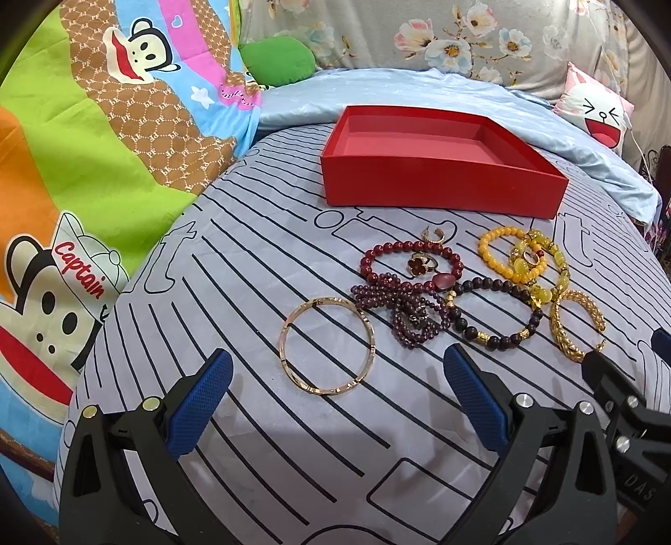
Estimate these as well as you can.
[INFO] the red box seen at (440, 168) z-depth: 18.3 cm
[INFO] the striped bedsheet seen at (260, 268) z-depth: 18.5 cm
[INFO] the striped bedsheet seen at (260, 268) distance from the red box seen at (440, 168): 16.1 cm
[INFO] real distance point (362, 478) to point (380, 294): 10.6 cm
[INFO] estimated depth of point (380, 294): 15.6 cm
